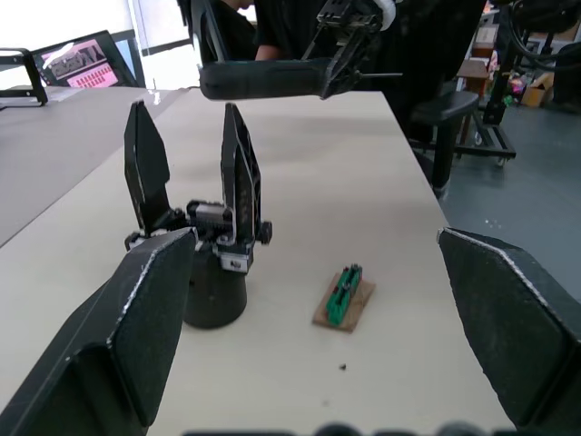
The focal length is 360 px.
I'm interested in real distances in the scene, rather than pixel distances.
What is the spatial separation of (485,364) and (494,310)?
0.044 feet

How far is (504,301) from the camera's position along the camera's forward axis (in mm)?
72

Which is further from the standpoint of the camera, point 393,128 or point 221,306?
point 393,128

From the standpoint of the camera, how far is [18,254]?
1.020 ft

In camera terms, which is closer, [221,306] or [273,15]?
[221,306]

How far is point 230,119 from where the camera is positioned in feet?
0.578

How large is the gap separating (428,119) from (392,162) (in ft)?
1.499

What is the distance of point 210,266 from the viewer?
0.202 meters

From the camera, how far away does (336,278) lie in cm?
27.0

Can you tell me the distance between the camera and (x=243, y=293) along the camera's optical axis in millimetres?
241

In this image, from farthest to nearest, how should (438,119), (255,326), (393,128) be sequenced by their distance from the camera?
(438,119) > (393,128) > (255,326)

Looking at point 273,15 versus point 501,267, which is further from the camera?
point 273,15

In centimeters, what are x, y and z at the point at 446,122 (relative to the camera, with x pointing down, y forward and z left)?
(-21.6, 82.5, -35.9)

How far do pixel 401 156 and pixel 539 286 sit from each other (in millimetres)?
415

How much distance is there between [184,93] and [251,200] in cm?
67.2

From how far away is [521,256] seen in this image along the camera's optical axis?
7.3 centimetres

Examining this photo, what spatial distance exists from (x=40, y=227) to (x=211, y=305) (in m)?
0.235

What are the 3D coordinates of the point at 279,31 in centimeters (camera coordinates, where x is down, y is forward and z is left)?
(-45.7, 88.6, 3.0)

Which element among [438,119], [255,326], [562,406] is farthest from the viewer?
[438,119]

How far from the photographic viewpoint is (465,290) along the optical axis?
87 mm

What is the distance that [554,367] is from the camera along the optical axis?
0.198 ft

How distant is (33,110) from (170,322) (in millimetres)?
790

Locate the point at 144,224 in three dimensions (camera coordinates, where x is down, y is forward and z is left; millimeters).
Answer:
(5, 208, 85)
